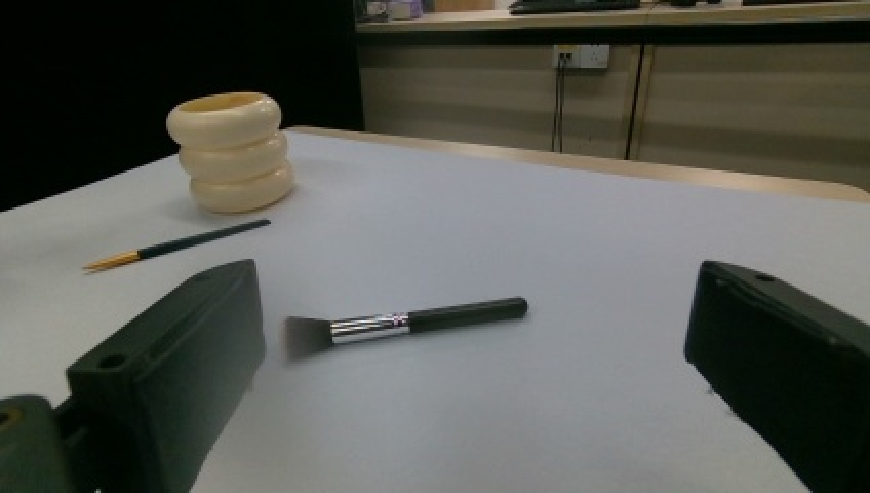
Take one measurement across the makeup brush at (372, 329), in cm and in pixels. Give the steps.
Actual size ≈ 14.2 cm
Edges: (289, 337), (520, 317)
Size in pixels = √((520 - 289)² + (337 - 317)²) = 232 px
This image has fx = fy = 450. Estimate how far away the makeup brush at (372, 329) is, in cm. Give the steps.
Depth = focal length × actual size / size in pixels = 450 × 14.2 / 232 = 27.5 cm
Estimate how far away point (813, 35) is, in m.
0.87
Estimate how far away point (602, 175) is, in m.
0.46
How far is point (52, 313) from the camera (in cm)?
31.4
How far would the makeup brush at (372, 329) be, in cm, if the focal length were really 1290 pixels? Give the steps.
Depth = focal length × actual size / size in pixels = 1290 × 14.2 / 232 = 79.0 cm
